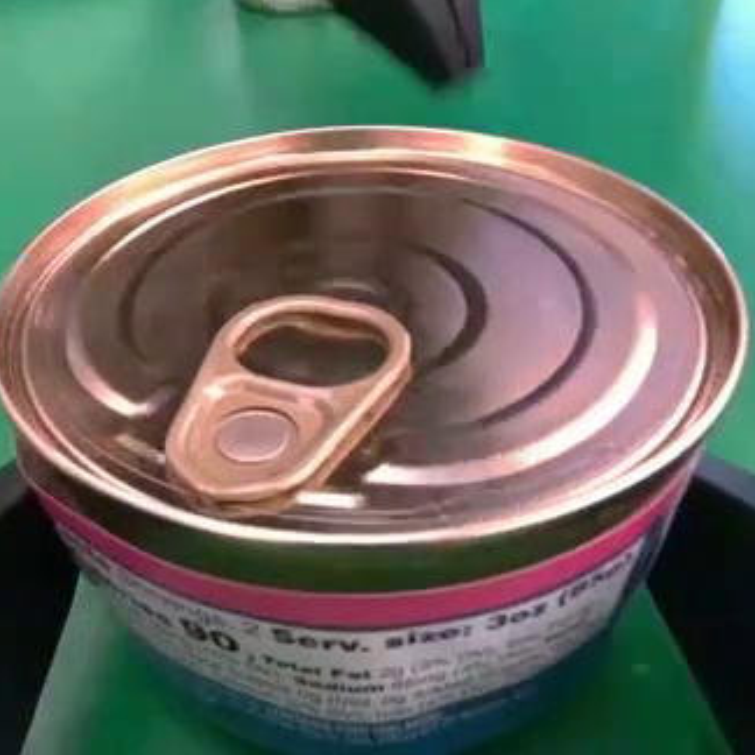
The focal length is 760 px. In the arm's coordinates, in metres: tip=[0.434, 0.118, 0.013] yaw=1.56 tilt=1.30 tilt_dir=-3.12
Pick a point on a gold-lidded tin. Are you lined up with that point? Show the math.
Gold-lidded tin: at (364, 422)
Spot straight below the gripper: (361, 470)
Gap right in the picture ≈ 0.001 m
Gap up in the picture ≈ -0.022 m (measured parallel to the ground, though from here the point appears above the landing spot)
Picture right, in the arm's axes = (cos(yaw), sin(yaw)) = (cos(1.56), sin(1.56)) = (0.011, 1.000)
Picture up, in the arm's axes = (-sin(yaw), cos(yaw)) = (-1.000, 0.011)
Move = gap right × picture right + gap up × picture up = 0.001 × (0.011, 1.000) + (-0.022) × (-1.000, 0.011) = (0.022, 0.001) m
Goal = tip + move = (0.434, 0.118) + (0.022, 0.001) = (0.456, 0.119) m
Length of the move = √(0.022² + 0.001²) = 0.022 m
Lined up (within 0.02 m)? 0.022 ≥ 0.02, so no
